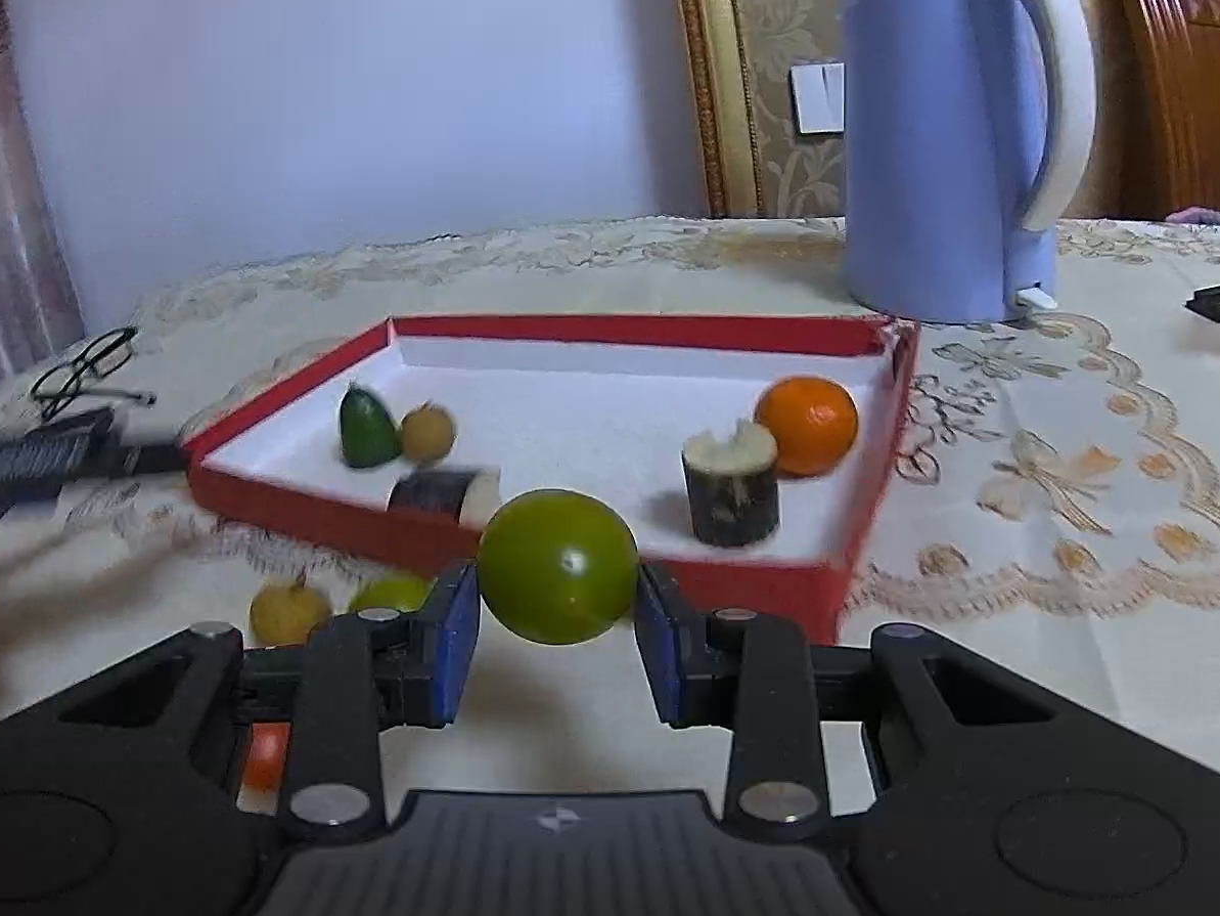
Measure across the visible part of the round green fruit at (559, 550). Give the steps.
Real size ≈ 2.8 cm
Endpoints: (544, 643), (570, 490)
Apparent size = √((570 - 544)² + (643 - 490)²) = 155 px
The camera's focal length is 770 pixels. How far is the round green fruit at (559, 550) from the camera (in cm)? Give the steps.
Distance = focal length · real size / apparent size = 770 · 2.8 / 155 = 13.9 cm
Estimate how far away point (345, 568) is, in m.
0.30
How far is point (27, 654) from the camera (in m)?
0.26
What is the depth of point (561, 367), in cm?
43.4
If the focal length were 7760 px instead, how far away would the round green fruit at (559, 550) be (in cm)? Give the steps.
Distance = focal length · real size / apparent size = 7760 · 2.8 / 155 = 140.2 cm
